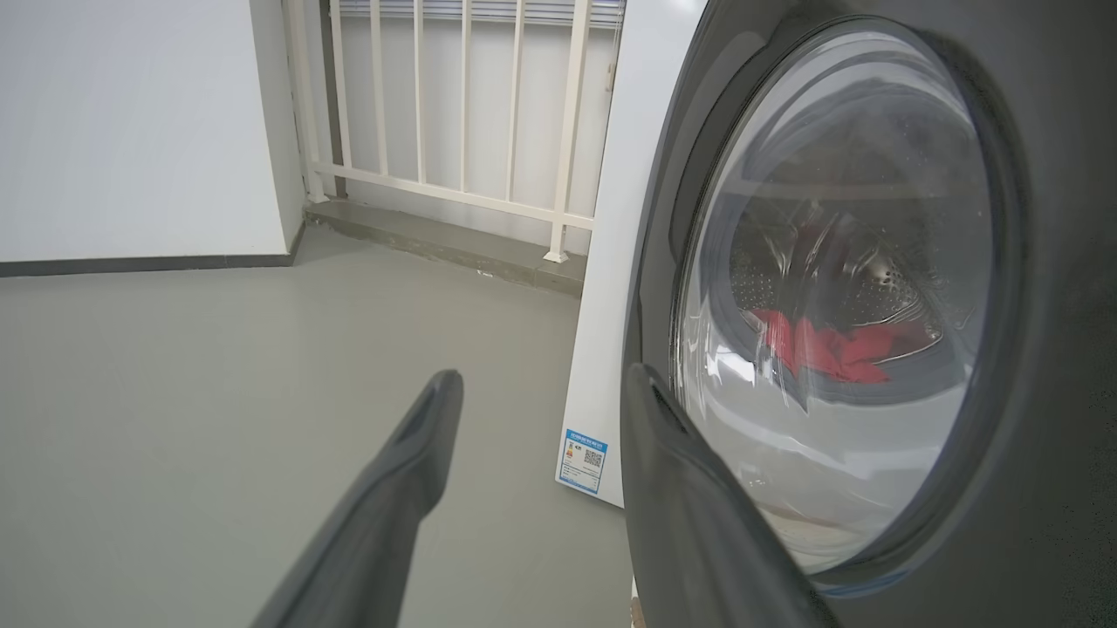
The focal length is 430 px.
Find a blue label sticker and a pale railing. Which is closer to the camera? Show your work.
Blue label sticker: pixel (584, 459), depth ≈ 60.7 cm
Pale railing: pixel (462, 113), depth ≈ 115.5 cm
Depths: 60.7 < 115.5
Closer to the camera: blue label sticker
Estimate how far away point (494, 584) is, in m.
0.499
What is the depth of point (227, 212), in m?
1.076
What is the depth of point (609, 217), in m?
0.459
